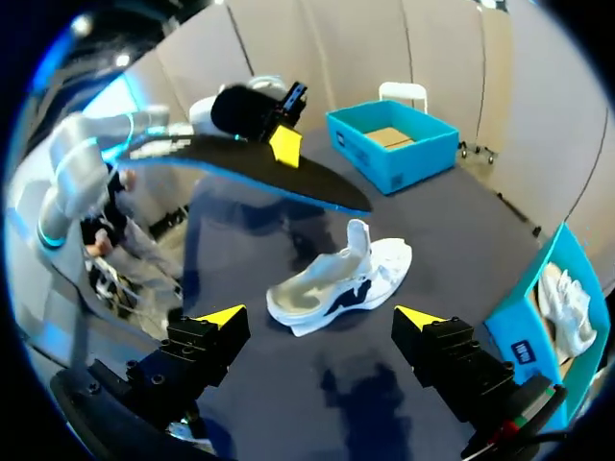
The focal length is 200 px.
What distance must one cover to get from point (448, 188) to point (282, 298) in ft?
1.767

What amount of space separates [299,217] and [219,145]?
0.413 metres

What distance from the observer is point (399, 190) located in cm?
53.5

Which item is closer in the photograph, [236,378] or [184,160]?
[184,160]

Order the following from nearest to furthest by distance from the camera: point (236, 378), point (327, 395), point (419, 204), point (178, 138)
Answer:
1. point (178, 138)
2. point (327, 395)
3. point (236, 378)
4. point (419, 204)

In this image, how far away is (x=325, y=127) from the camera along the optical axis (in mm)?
876

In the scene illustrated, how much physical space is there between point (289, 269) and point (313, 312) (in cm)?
16.8

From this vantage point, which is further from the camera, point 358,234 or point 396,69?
point 396,69

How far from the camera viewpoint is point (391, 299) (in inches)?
14.52

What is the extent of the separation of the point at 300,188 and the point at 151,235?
2.842 m

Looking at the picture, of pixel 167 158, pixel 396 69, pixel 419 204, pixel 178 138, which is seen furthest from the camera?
pixel 396 69

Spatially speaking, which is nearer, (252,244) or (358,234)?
(358,234)

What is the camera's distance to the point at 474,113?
4.572ft

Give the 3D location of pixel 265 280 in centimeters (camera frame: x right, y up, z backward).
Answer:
(-12.8, -10.4, -45.0)

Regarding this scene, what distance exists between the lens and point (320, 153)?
73.3 cm

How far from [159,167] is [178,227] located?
30.36 inches

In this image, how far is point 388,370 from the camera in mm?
289

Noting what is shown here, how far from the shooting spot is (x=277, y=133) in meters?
0.168

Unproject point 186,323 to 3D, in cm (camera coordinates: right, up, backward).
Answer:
(-5.8, -3.8, -6.8)

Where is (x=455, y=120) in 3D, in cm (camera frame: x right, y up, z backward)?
(144.7, 124.4, -154.9)

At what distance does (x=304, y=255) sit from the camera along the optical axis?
1.546 feet

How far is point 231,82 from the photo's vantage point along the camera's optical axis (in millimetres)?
1112

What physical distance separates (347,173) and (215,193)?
524 millimetres
